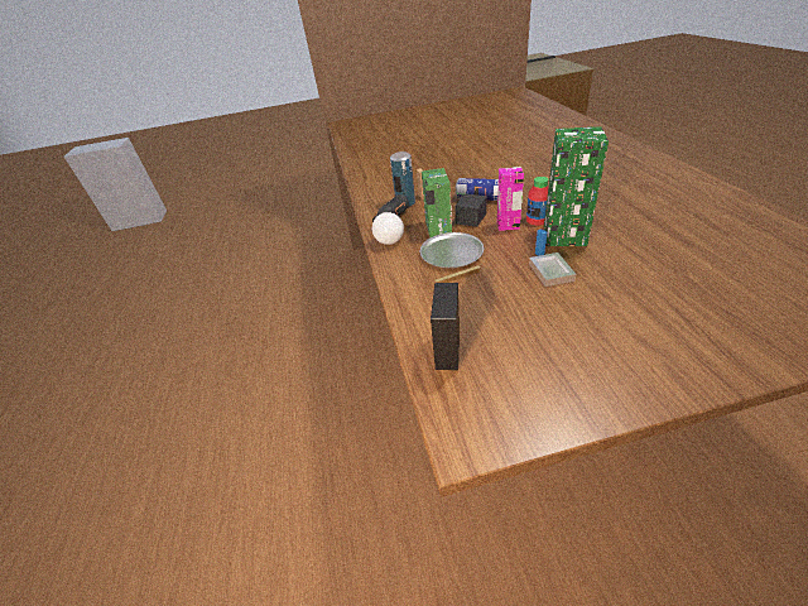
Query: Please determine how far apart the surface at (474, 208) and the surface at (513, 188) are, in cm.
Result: 10.2
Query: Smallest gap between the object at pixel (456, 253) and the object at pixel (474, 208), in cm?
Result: 5.0
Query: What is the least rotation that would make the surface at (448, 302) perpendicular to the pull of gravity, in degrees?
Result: 0
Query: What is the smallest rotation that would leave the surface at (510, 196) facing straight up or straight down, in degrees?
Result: 90
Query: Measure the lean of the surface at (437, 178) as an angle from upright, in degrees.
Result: 88
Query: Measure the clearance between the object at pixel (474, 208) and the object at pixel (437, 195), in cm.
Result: 1.7
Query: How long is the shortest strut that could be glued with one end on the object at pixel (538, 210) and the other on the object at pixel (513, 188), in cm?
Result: 2.1
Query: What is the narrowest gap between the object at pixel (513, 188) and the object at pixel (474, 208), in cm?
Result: 3.7
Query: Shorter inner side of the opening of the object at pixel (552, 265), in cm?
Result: 4.2
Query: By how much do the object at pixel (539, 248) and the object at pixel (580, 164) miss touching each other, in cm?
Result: 3.1
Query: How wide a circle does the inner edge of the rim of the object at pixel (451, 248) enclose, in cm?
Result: 13.6
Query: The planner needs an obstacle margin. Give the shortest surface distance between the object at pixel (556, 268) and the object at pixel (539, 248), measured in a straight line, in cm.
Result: 1.5
